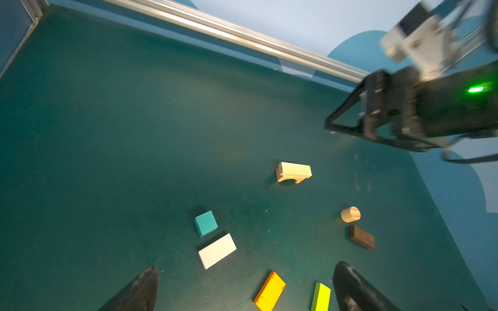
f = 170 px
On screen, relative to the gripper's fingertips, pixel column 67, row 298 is lower.
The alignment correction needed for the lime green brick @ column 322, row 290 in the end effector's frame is 15 cm right and 25 cm down.
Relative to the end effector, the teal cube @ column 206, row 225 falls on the left.
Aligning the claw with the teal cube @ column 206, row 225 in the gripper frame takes 6 cm left and 12 cm down.
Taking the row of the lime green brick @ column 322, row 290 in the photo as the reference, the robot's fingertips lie above it.
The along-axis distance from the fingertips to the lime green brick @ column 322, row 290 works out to 14 cm.
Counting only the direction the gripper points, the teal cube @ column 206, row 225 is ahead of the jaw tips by 16 cm.
